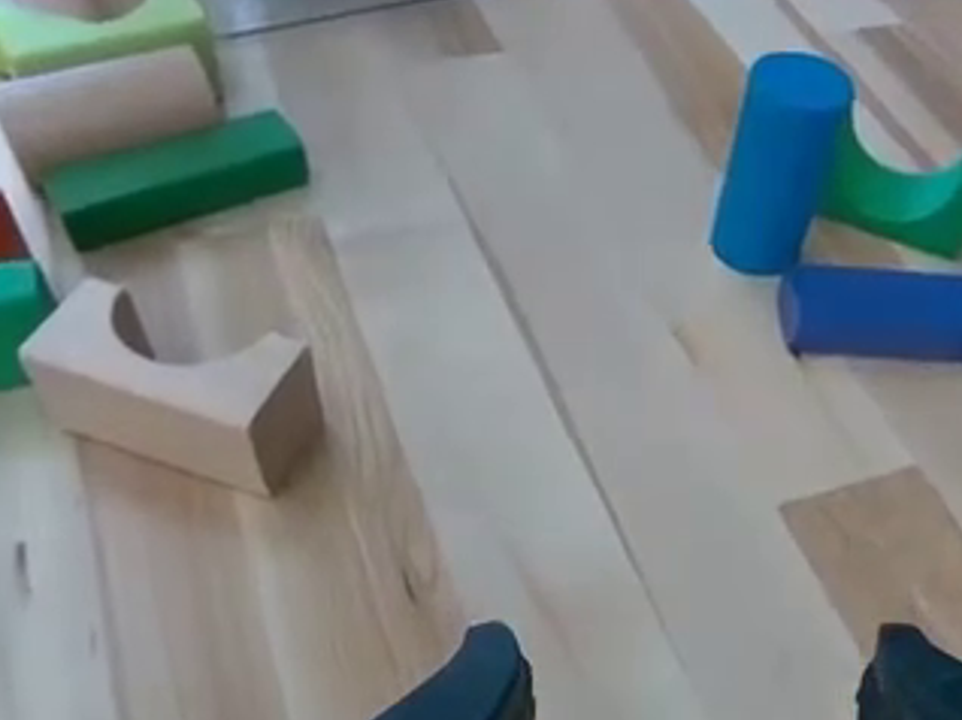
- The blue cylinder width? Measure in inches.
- 1.1 inches
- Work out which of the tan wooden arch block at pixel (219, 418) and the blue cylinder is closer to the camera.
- the tan wooden arch block
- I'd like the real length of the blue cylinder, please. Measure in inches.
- 2.5 inches
